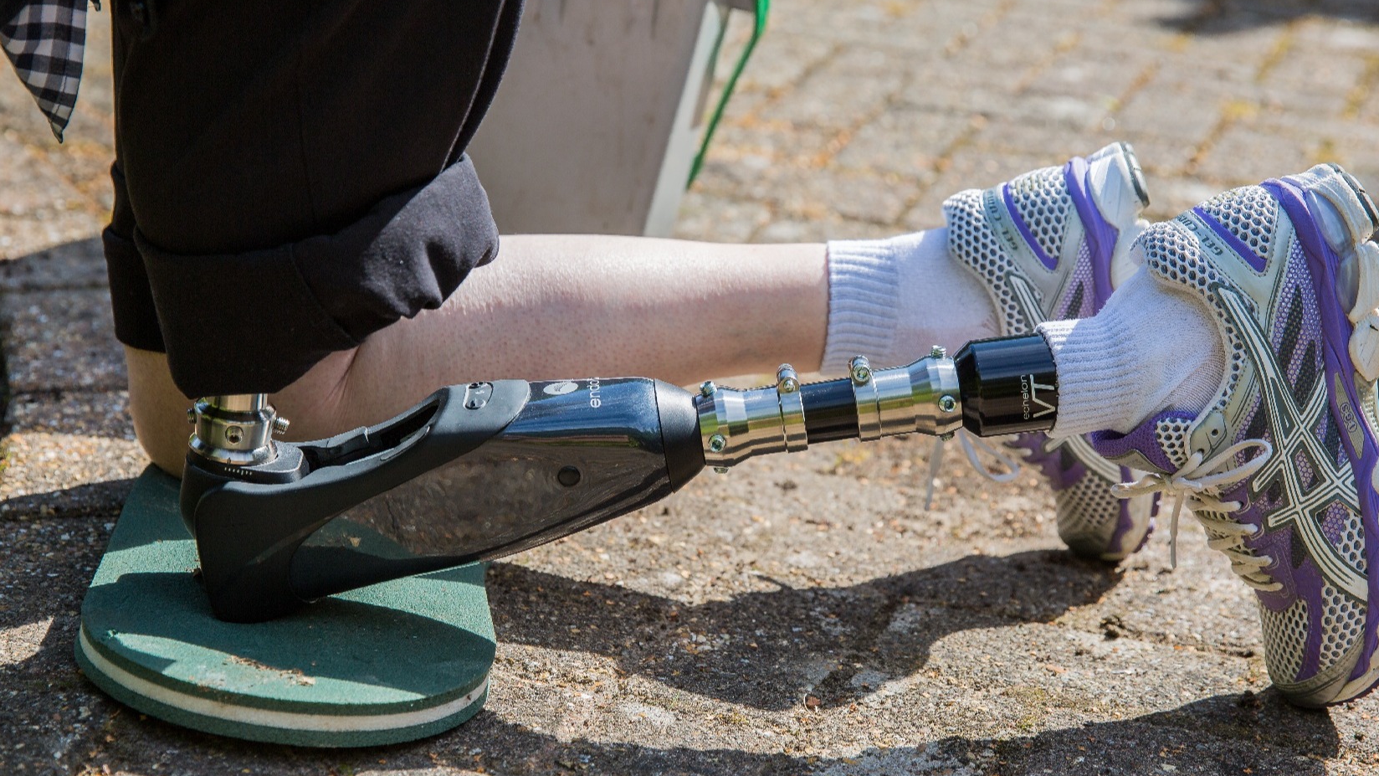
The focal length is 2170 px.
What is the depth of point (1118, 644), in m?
1.185
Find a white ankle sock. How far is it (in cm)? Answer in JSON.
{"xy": [1134, 358], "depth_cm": 106.7}
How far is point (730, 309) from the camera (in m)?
1.155
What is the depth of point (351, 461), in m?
1.055
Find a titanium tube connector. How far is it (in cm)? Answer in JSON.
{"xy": [791, 420], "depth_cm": 105.0}
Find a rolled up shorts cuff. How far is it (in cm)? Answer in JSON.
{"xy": [310, 288], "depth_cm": 100.8}
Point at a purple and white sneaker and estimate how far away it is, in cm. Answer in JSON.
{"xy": [1293, 425], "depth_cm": 107.3}
